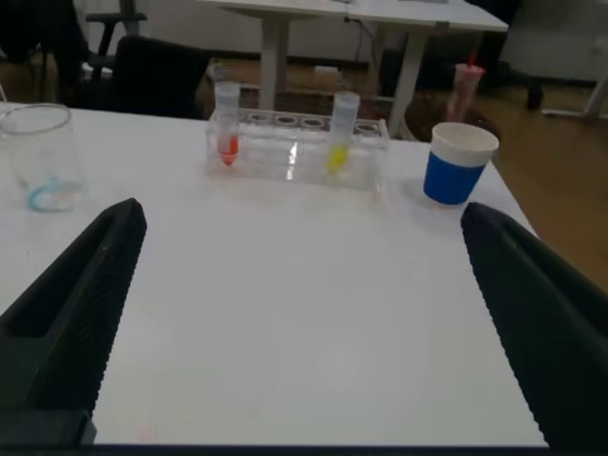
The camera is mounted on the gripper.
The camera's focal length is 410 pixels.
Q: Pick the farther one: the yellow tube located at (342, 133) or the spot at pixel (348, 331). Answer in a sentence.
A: Comparing the yellow tube located at (342, 133) with the spot at pixel (348, 331), the object at greater depth is the yellow tube located at (342, 133).
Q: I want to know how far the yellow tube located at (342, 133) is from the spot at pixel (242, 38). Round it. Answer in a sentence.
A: The Euclidean distance from the yellow tube located at (342, 133) to the spot at pixel (242, 38) measures 10 ft.
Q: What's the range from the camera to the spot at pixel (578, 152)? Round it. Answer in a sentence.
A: Relative to the camera, the spot at pixel (578, 152) sits at a depth of 8 ft.
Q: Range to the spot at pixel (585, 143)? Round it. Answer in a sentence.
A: The spot at pixel (585, 143) has a depth from the camera of 8 ft.
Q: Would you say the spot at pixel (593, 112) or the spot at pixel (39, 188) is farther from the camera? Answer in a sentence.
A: Of the spot at pixel (593, 112) and the spot at pixel (39, 188), the one sitting further away is the spot at pixel (593, 112).
